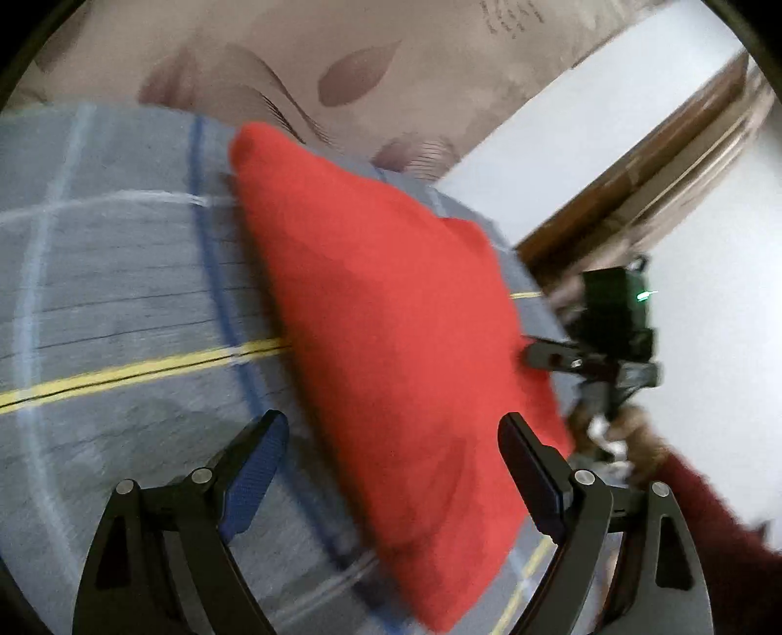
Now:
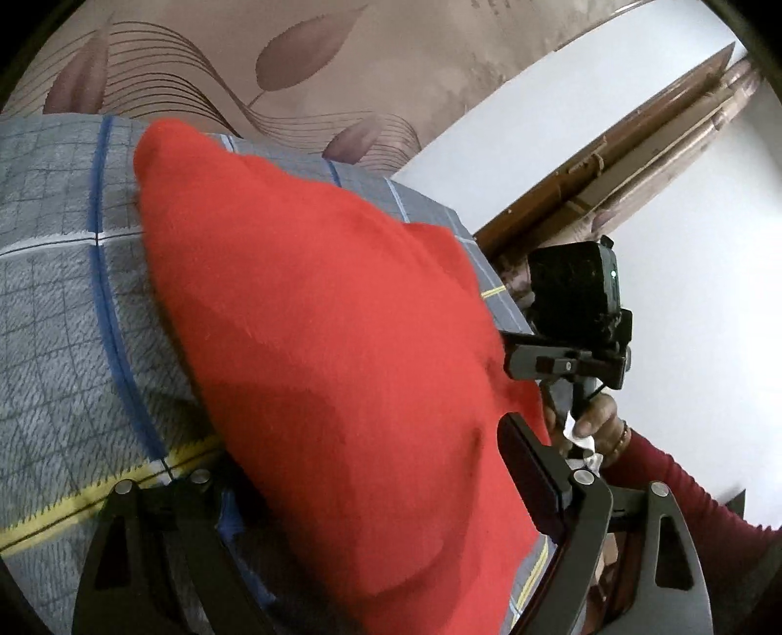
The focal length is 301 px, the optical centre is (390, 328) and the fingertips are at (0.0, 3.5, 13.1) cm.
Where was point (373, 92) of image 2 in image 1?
[412, 110]
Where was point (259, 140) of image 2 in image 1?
[321, 147]
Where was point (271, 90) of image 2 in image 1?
[330, 106]
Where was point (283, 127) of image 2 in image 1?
[339, 138]
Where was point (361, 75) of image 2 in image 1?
[403, 96]
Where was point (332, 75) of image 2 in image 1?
[378, 95]
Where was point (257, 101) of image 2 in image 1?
[318, 115]
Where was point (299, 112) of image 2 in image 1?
[352, 126]
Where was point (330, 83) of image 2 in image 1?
[377, 102]
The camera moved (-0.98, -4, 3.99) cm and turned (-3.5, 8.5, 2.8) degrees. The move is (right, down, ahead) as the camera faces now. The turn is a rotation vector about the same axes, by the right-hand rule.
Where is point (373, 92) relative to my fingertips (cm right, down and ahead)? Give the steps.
Match in image 1: (412, 110)
Lens distortion: too large to triangulate
Depth ~ 21.5 cm
Right of the camera ~ -1.6 cm
Down from the camera ~ -22.0 cm
From the fingertips = (right, down, depth) - fingertips = (-1.6, -22.0, 21.5) - (0.0, 3.5, 13.1) = (-1.6, -25.5, 8.4) cm
Would closing now pinch that exact spot? no
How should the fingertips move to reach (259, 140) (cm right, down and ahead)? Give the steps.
Match in image 1: (321, 147)
Lens distortion: too large to triangulate
Depth ~ 20.5 cm
Right of the camera ~ -11.4 cm
Down from the camera ~ -16.3 cm
From the fingertips = (right, down, depth) - fingertips = (-11.4, -16.3, 20.5) - (0.0, 3.5, 13.1) = (-11.4, -19.8, 7.4) cm
Would closing now pinch that exact spot? no
